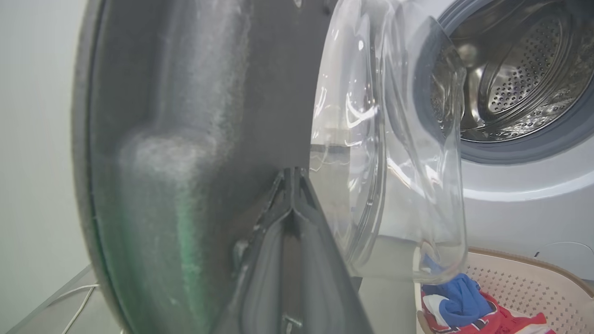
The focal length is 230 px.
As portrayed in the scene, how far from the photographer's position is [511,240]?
509 mm

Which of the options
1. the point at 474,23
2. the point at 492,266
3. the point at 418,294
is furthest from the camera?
the point at 474,23

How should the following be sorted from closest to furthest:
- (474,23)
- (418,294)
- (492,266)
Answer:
(418,294)
(492,266)
(474,23)

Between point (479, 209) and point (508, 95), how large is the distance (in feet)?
1.457

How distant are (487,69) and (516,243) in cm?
51.4

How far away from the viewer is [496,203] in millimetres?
480

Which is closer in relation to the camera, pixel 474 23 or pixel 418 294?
pixel 418 294

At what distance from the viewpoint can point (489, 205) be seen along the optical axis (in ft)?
1.598

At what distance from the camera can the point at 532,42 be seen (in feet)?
1.970

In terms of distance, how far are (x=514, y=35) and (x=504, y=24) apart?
0.045 meters

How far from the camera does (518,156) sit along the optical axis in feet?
1.440

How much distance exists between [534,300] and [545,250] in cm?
12.4

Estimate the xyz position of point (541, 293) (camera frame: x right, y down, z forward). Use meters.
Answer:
(0.510, 0.275, 0.433)

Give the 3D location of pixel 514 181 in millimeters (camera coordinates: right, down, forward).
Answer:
(463, 43, 462)

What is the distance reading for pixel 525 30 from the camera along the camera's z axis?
0.595 m

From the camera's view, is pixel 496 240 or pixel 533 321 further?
pixel 496 240

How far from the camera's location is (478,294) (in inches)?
15.52

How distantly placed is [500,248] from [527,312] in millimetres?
138

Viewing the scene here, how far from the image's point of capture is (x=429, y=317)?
382 millimetres

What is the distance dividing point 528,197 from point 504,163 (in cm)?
9.0

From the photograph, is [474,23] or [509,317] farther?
[474,23]

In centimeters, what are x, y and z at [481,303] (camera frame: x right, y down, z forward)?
(32.7, 25.0, 38.2)

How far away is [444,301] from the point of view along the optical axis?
37.4 centimetres
